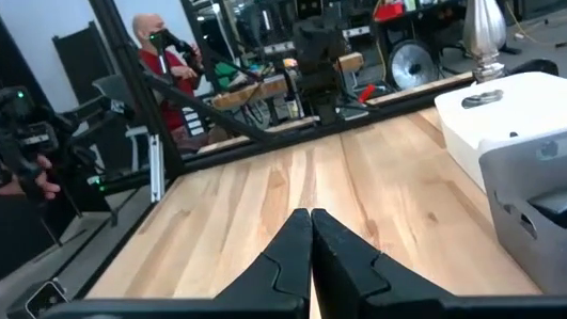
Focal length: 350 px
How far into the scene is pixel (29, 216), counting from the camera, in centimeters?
288.6
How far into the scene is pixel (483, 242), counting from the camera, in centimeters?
32.5
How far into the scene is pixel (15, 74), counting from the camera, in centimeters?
300.4
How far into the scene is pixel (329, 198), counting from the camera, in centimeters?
49.4
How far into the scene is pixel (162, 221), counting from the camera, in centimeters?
60.1
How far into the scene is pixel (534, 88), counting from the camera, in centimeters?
46.5
